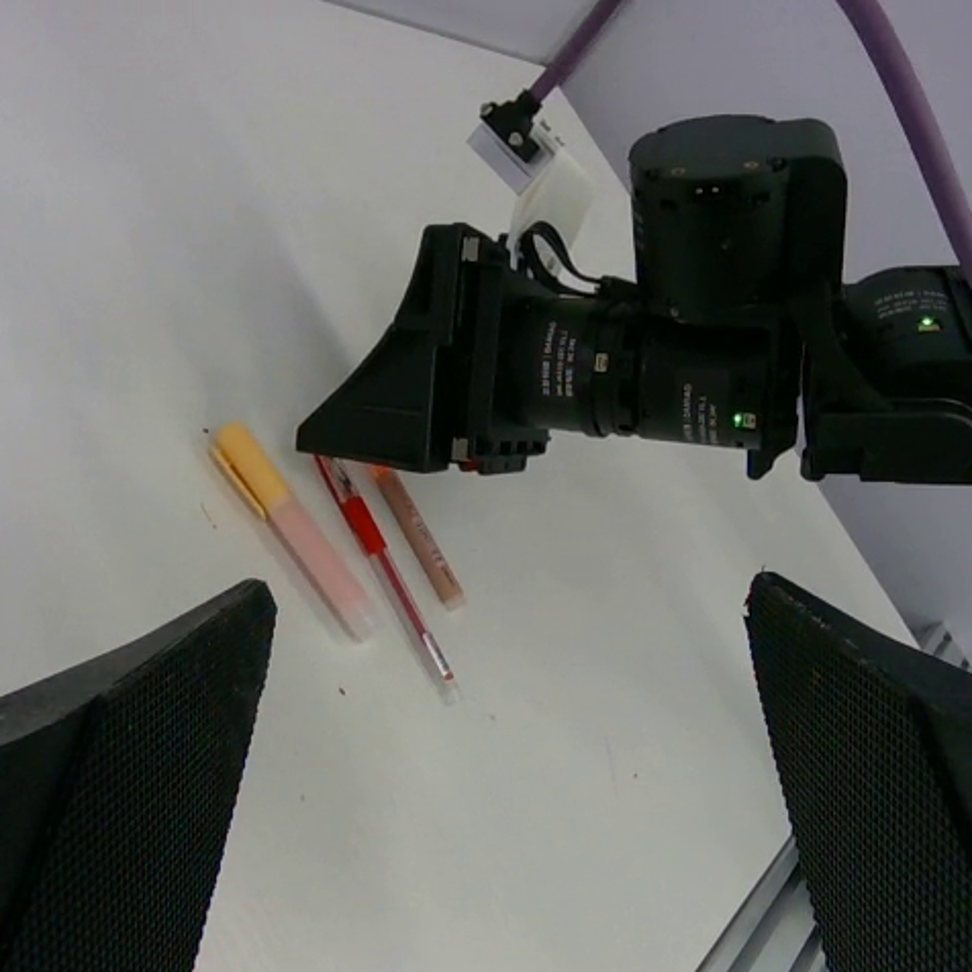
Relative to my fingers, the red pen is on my left.
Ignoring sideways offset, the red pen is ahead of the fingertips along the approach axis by 18.5 cm.
